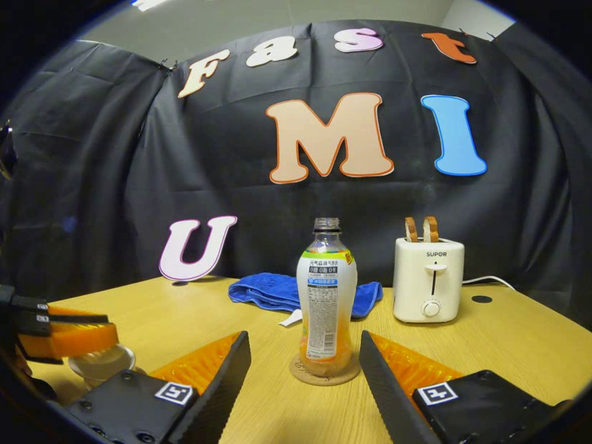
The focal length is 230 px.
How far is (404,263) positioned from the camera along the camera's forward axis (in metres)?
0.375

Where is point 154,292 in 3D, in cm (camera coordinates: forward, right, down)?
(58.0, -44.3, 23.4)

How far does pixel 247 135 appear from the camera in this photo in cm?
74.5

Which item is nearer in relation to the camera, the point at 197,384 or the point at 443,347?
the point at 197,384

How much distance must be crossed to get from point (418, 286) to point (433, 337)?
0.111 metres

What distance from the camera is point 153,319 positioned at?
0.386 metres

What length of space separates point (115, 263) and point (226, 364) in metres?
1.069

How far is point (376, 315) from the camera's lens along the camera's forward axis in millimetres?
428

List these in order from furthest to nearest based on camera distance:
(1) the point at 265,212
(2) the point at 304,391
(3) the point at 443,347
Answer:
(1) the point at 265,212 > (3) the point at 443,347 > (2) the point at 304,391

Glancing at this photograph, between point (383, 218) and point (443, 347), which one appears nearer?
point (443, 347)

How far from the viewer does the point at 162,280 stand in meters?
0.730

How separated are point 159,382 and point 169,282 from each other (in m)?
0.779

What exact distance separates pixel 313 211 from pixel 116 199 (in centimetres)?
90.4

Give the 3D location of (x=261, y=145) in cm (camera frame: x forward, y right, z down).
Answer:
(72.9, -11.7, -29.1)

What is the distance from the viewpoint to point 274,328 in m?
0.396

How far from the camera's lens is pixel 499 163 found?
1.502 feet

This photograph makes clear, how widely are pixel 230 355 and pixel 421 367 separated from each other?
10.2 cm

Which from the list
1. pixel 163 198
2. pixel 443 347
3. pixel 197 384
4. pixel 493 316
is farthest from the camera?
pixel 163 198

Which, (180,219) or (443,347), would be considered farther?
(180,219)

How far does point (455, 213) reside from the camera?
0.535 metres

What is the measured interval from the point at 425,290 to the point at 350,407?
0.267 metres

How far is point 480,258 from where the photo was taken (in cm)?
49.8

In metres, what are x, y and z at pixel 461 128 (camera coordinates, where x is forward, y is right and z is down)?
(0.507, 0.492, -0.341)
